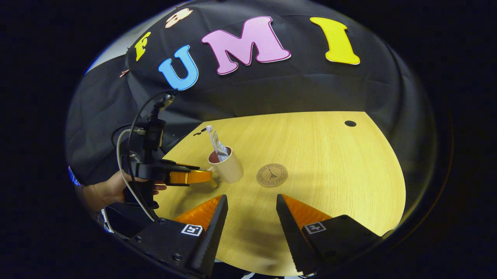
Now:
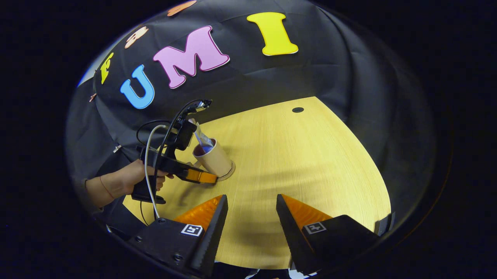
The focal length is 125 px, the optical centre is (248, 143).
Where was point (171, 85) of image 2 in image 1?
[220, 71]
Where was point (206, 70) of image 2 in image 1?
[263, 62]
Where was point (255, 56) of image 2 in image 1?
[317, 59]
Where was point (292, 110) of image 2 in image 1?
[345, 122]
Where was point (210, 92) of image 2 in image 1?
[262, 85]
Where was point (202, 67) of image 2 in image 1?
[258, 58]
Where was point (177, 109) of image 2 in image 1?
[220, 97]
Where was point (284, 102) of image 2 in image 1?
[336, 111]
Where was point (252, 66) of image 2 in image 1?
[312, 68]
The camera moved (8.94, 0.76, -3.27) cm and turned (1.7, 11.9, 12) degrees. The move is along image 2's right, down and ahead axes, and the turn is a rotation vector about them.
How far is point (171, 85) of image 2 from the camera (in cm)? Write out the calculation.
Match in image 1: (220, 71)
Lens distortion: too large to triangulate
Estimated depth ≈ 51.6 cm
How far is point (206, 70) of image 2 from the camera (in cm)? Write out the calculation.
Match in image 1: (263, 62)
Lens distortion: too large to triangulate
Estimated depth ≈ 47.5 cm
